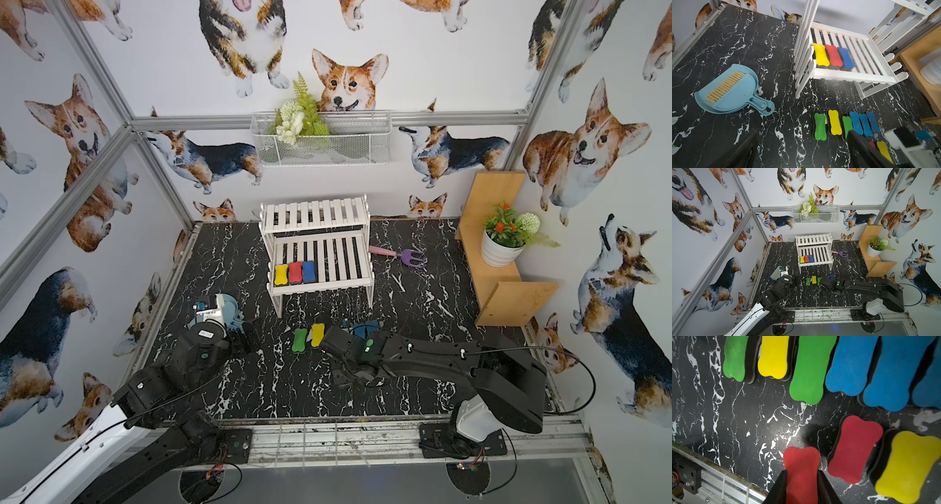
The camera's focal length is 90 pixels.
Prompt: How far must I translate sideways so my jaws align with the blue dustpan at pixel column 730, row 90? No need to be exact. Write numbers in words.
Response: left: twenty-one centimetres

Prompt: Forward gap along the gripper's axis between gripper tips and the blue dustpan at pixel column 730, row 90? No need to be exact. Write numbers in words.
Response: seventeen centimetres

